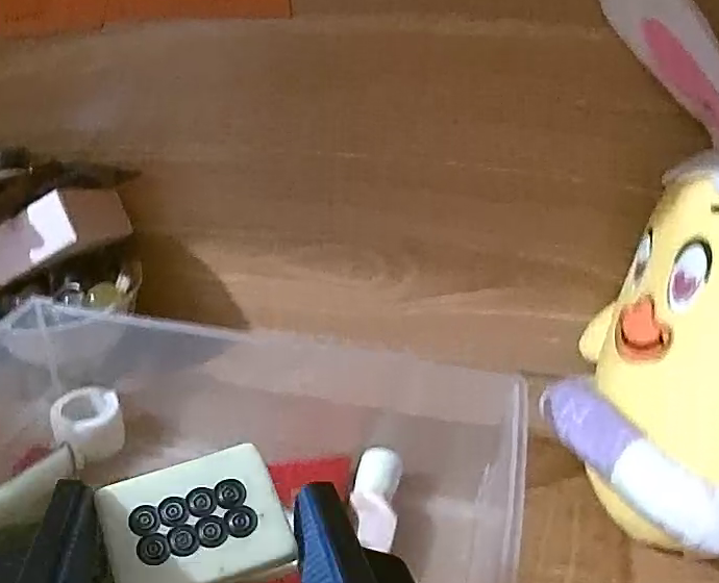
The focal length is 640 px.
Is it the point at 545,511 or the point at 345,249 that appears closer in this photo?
the point at 545,511

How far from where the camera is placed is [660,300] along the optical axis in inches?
9.98

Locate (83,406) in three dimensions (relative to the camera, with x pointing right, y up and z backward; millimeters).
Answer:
(-147, -62, -320)

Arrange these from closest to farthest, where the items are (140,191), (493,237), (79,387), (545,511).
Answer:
(545,511) < (79,387) < (493,237) < (140,191)

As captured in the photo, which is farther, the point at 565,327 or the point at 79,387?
the point at 565,327

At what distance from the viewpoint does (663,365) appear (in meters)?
0.24

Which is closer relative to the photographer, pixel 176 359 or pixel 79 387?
pixel 176 359

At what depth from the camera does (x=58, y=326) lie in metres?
0.32

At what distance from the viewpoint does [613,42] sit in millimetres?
306

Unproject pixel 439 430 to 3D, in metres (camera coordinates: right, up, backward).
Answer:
(0.038, -0.063, -0.294)

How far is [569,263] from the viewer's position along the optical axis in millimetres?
368

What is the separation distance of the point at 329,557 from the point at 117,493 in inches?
1.68

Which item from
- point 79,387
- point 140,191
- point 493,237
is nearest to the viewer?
point 79,387

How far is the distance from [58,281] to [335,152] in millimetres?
186

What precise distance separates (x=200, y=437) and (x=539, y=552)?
185 millimetres

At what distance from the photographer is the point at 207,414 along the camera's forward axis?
0.32 meters

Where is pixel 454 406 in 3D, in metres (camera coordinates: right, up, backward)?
(0.044, -0.051, -0.287)

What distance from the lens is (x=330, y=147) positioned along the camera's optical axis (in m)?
0.37

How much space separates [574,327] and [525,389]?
0.435ft

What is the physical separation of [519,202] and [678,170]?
0.11 m

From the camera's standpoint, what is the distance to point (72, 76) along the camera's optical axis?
1.214ft

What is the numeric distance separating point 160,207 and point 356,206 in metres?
0.13

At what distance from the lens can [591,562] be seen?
0.27 meters
